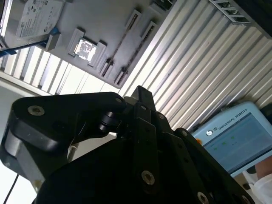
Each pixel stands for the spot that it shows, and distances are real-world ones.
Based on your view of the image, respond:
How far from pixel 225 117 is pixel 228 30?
19.9 cm

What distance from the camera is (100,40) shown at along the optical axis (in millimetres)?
332

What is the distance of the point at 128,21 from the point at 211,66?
210 millimetres

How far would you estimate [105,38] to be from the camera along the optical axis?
331mm

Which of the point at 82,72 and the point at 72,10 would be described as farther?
the point at 82,72

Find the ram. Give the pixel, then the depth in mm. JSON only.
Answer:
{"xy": [120, 45], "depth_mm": 338}

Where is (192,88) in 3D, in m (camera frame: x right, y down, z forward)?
(0.136, -0.030, 0.403)

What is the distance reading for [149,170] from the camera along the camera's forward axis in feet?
0.220

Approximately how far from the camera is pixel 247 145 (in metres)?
0.453

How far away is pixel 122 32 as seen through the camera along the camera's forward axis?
12.86 inches

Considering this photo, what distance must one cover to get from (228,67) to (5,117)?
54.7cm

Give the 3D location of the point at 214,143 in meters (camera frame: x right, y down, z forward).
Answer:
(0.213, 0.113, 0.449)

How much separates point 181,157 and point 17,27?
242 mm

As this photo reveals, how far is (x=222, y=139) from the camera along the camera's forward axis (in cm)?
44.2

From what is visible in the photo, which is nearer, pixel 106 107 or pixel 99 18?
pixel 106 107

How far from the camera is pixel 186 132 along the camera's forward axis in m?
0.119

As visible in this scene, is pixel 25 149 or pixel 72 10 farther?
pixel 72 10

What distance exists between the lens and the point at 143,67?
0.373 meters
